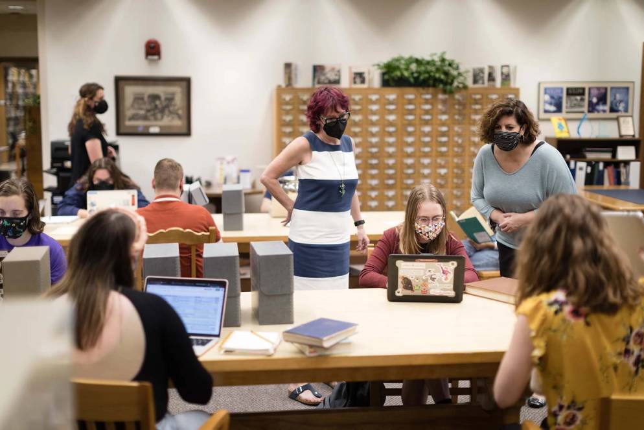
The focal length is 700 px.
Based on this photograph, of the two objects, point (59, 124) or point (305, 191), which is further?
point (59, 124)

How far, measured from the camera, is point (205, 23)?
26.1 feet

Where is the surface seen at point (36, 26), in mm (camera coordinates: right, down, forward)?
(-4842, -3199, 11953)

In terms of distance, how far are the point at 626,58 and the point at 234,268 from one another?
769cm

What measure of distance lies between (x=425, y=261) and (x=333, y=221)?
2.66 ft

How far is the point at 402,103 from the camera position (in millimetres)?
7875

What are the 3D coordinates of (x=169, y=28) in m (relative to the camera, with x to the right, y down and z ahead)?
(-1.71, -2.10, 7.92)

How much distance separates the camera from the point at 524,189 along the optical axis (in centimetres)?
341

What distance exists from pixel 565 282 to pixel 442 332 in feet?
2.21

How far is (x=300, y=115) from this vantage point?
7852 millimetres

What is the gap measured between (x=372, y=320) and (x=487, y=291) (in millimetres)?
578

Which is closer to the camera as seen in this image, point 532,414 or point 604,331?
point 604,331

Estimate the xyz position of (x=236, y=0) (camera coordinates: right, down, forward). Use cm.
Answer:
(-96, -241, 796)

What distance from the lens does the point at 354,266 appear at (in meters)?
5.23

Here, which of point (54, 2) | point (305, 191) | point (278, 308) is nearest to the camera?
point (278, 308)

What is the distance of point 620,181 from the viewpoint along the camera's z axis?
8.56 meters

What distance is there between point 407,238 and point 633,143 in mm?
6588

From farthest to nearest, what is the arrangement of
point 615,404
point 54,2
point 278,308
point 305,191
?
point 54,2 → point 305,191 → point 278,308 → point 615,404

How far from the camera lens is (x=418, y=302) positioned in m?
2.79

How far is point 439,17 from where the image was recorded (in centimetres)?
830

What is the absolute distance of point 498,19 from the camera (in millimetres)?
8391

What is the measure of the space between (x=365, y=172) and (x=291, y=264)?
5.53 m

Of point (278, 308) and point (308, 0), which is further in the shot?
point (308, 0)
